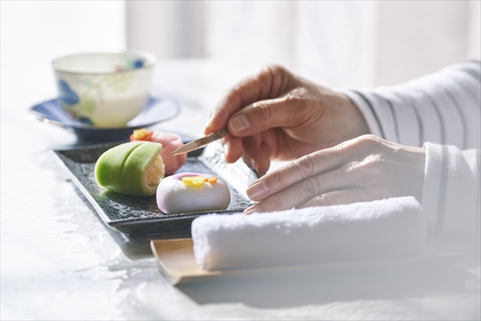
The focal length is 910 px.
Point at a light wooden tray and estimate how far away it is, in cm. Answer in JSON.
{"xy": [191, 272], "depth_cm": 53.0}
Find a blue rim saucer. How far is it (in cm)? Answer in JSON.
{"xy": [107, 134], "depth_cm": 86.9}
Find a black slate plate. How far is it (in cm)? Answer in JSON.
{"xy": [146, 208], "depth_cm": 66.1}
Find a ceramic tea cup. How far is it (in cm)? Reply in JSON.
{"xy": [104, 86], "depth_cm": 86.3}
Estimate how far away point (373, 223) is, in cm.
54.9
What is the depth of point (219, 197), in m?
0.642
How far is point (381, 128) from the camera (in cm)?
81.6
